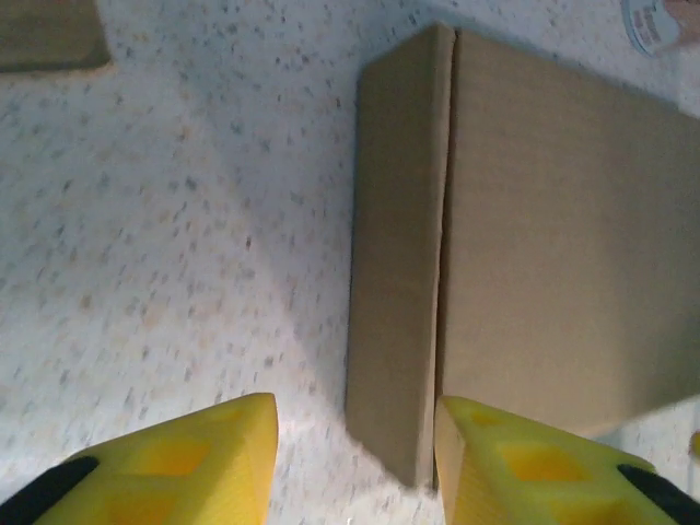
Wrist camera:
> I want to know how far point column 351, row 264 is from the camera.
18.4 centimetres.
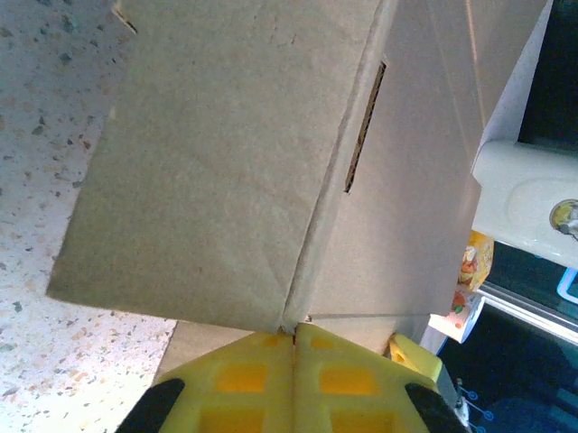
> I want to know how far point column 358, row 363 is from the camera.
7.0 centimetres.
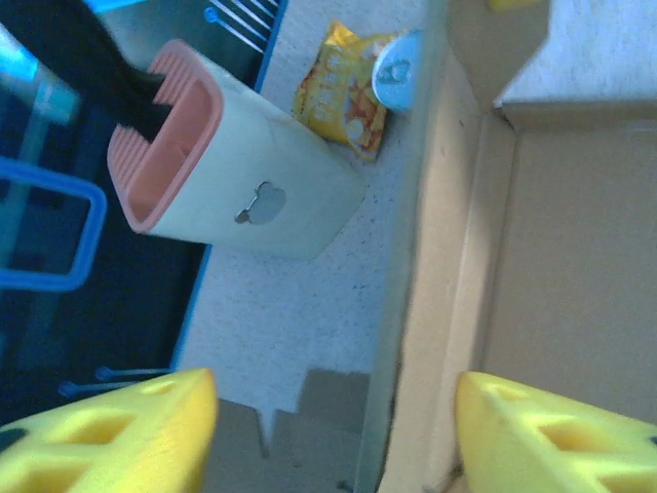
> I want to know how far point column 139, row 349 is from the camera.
56.4 centimetres.
